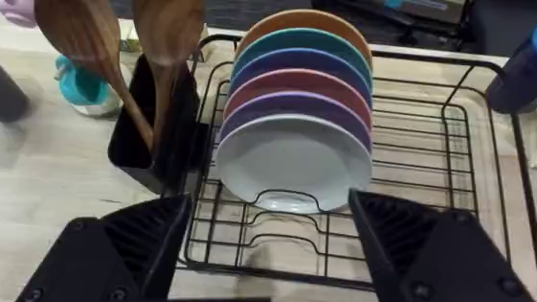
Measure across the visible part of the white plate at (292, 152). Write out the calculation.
Physical size ≈ 17.0 cm
Edges: (216, 163), (370, 163)
Apparent size = 370 - 216 = 154 px
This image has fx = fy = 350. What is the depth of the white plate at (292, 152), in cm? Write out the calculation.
Depth = focal length × physical size / apparent size = 350 × 17.0 / 154 = 38.6 cm
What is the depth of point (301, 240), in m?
0.453
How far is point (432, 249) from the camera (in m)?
0.126
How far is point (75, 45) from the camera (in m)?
0.344
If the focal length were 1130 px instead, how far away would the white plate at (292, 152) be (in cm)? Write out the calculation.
Depth = focal length × physical size / apparent size = 1130 × 17.0 / 154 = 124.7 cm
